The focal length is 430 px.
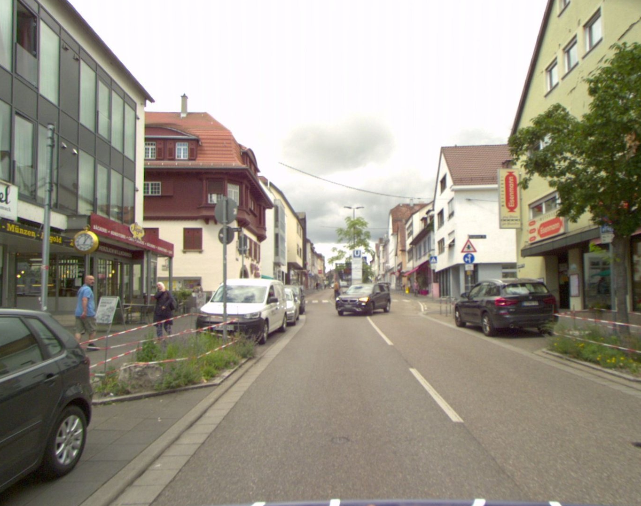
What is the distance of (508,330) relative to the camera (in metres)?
11.2

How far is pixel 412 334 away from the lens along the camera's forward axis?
14408 millimetres

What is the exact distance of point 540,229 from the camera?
1716 centimetres

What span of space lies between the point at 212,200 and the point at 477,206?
1976 centimetres

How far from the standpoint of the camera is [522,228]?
21.0m

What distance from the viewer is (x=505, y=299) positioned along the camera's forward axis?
11478 mm

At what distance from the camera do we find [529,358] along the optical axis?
9.54 meters

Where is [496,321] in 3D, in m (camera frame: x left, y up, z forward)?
(-4.89, -1.89, 11.50)

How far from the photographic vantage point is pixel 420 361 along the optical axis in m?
9.20

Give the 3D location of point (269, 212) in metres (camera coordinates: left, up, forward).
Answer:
(5.19, 4.10, 45.71)

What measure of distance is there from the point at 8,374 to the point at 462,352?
9.55 meters

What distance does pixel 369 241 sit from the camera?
115 feet

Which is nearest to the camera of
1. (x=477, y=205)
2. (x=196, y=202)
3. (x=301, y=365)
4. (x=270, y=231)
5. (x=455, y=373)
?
(x=455, y=373)

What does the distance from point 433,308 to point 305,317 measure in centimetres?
1182

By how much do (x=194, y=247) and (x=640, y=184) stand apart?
2717cm

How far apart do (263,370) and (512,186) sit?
17545mm

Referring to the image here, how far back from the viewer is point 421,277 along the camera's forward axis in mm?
46922

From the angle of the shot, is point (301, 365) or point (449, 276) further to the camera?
point (449, 276)

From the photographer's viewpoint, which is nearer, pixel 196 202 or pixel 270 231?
pixel 196 202

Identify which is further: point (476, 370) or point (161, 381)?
point (476, 370)

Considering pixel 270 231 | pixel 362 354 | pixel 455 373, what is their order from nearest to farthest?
pixel 455 373 → pixel 362 354 → pixel 270 231

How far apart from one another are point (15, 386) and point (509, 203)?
851 inches

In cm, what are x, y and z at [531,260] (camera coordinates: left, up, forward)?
(-936, -35, 1847)
